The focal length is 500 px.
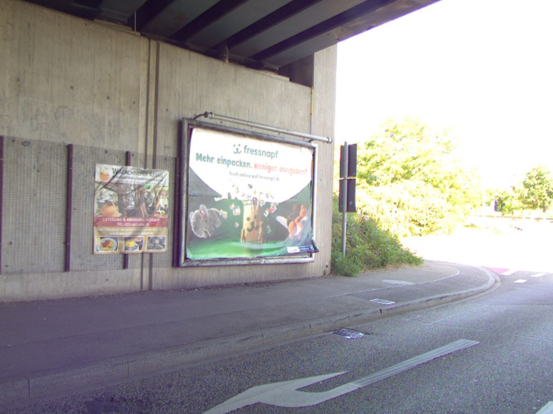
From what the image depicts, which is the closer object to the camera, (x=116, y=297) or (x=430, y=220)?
(x=116, y=297)

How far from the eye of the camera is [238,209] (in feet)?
33.8

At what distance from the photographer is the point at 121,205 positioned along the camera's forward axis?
8444 millimetres

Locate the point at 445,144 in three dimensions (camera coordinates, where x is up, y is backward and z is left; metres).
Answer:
(7.12, -61.21, -19.77)

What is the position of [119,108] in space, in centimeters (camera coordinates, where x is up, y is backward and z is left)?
(166, -848, 273)

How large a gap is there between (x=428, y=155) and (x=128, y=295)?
53829 mm

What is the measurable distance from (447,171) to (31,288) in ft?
176

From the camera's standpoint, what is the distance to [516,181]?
66048 millimetres

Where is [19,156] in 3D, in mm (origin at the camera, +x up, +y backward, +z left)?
(746, -7269, 3919)

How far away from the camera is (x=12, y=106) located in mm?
7216

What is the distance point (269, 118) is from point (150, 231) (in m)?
3.84

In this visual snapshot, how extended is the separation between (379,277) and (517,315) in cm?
377

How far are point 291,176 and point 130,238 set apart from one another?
14.0 ft

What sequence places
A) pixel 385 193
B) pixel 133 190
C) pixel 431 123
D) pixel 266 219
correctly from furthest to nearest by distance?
pixel 431 123
pixel 385 193
pixel 266 219
pixel 133 190

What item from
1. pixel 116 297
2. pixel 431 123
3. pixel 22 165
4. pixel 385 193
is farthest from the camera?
pixel 431 123

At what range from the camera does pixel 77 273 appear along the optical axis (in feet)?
26.0

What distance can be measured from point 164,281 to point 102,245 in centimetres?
142

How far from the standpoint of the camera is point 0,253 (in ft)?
23.0

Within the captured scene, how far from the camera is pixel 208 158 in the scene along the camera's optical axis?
974cm

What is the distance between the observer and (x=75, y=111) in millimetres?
7924

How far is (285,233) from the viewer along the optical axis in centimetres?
1123

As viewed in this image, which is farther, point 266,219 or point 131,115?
point 266,219

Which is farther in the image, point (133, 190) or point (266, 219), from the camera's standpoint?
point (266, 219)
